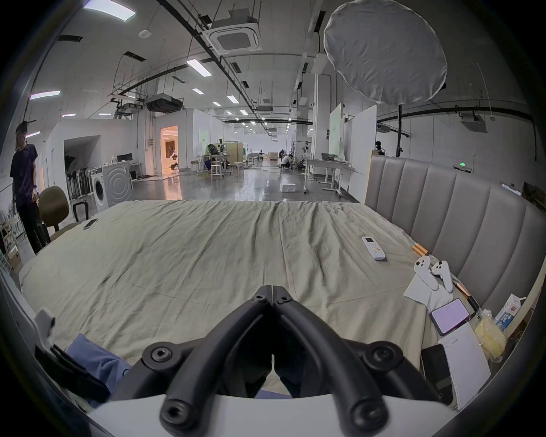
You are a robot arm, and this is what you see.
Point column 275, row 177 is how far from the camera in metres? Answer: 5.07 metres
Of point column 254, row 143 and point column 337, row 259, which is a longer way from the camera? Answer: point column 254, row 143
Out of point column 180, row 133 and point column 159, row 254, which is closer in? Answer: point column 159, row 254
